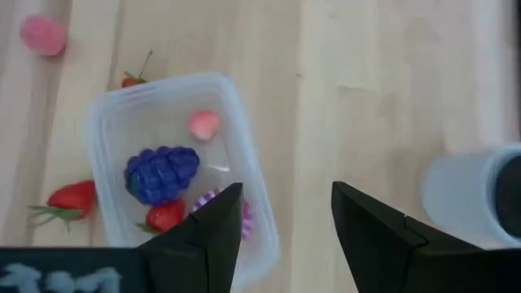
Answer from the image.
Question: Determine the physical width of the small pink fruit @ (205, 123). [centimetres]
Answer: 2.8 centimetres

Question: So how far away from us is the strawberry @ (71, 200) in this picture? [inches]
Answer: 8.3 inches

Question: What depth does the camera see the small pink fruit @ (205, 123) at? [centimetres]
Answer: 23.8 centimetres

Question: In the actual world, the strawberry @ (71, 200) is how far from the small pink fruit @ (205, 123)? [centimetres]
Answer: 12.5 centimetres

